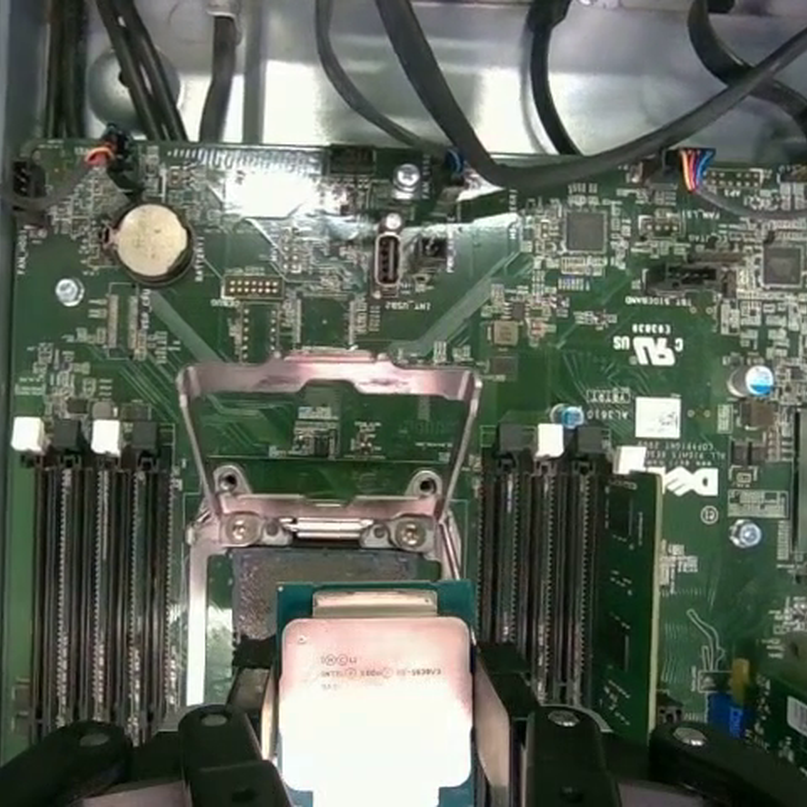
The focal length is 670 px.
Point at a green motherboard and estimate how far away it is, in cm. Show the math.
Location: (632, 340)
Edges: (15, 451), (804, 451)
Span in pixels = 804 − 15 = 789 px
Actual span ≈ 22.2 cm
Depth = focal length × actual span / span in pixels = 670 × 22.2 / 789 = 18.9 cm
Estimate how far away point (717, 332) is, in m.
0.193
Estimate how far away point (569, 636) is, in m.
0.188
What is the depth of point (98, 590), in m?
0.188
